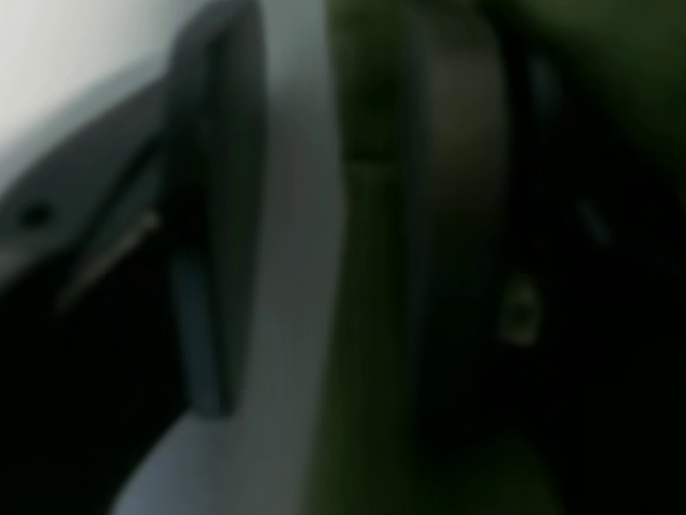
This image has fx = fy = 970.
In the real scene, point <456, 508> and point <88, 20> are separated by 6 centimeters, point to point.
In the real scene, point <472, 222> and point <222, 451> are separated by 4 centimeters, point to point.
The range from the camera to point <102, 195> is 8 centimeters.
